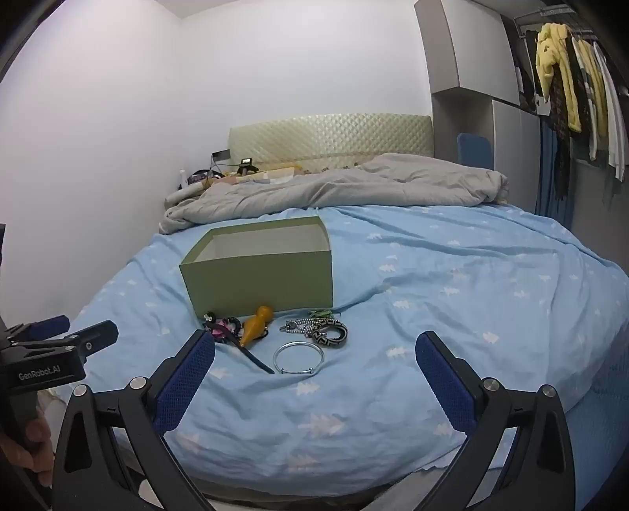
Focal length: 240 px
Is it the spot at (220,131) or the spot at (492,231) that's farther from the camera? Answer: the spot at (220,131)
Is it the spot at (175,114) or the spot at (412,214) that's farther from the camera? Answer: the spot at (175,114)
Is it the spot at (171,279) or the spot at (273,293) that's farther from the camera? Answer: the spot at (171,279)
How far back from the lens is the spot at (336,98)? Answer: 166.7 cm
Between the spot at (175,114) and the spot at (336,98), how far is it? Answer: 137.5 cm
